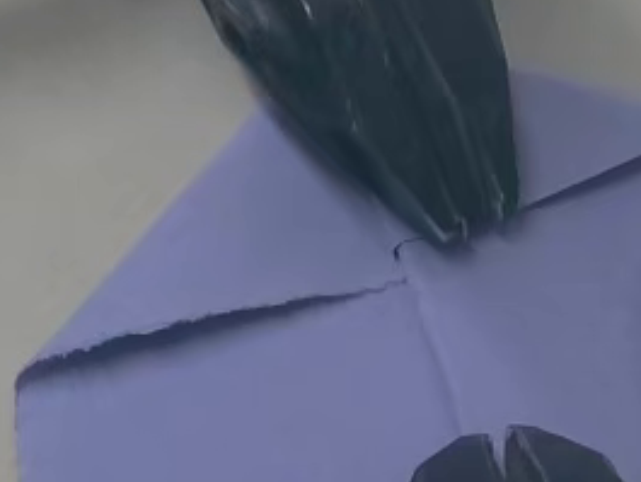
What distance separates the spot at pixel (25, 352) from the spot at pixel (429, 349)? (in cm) roughly 5.1 cm
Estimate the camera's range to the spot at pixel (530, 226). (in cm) I'd say 11.9 cm.
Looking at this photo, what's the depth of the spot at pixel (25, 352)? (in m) It's roughly 0.122 m from the lens.
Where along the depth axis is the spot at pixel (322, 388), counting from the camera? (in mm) Roughly 109 mm.
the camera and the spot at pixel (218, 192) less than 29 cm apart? Yes
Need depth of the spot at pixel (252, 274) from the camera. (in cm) It's roughly 12.0 cm from the lens.
